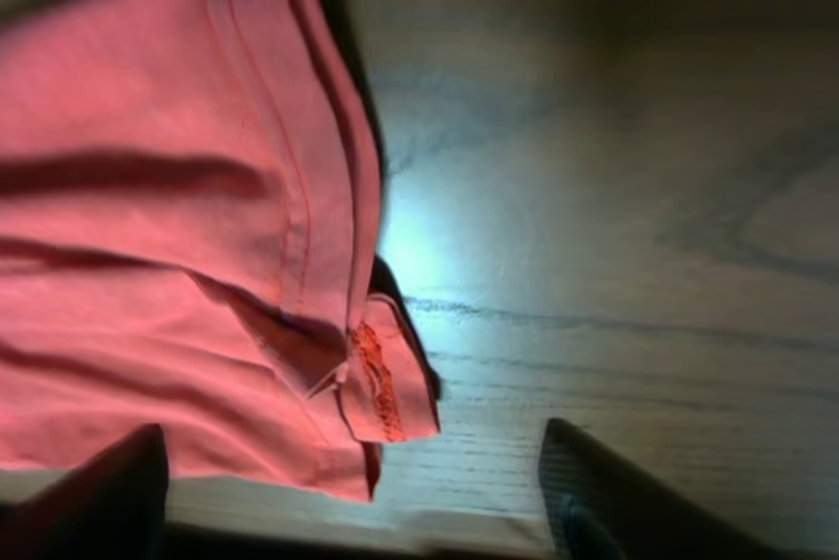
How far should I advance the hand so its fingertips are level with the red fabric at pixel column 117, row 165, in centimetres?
Approximately 6.4 centimetres.
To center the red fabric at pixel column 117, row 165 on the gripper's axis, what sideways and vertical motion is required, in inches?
It's 2.5 inches left and 1.7 inches up in the gripper's frame.
